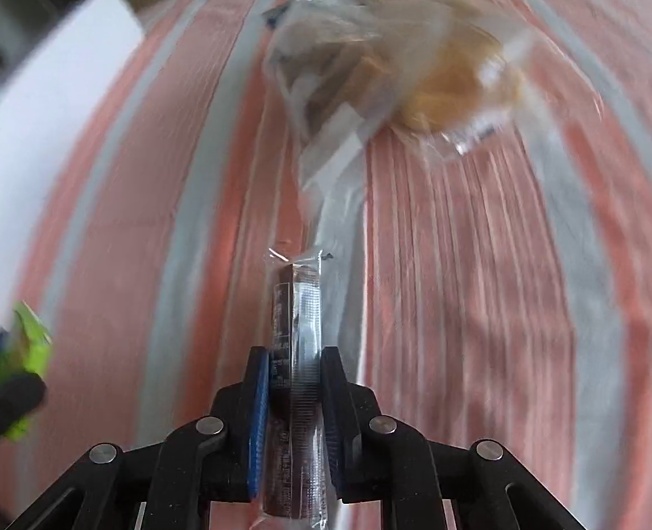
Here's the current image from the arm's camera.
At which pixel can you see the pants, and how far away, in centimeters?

No pants in this image.

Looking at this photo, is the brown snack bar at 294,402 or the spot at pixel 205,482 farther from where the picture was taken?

brown snack bar at 294,402

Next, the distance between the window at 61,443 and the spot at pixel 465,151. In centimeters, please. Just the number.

Window not visible.

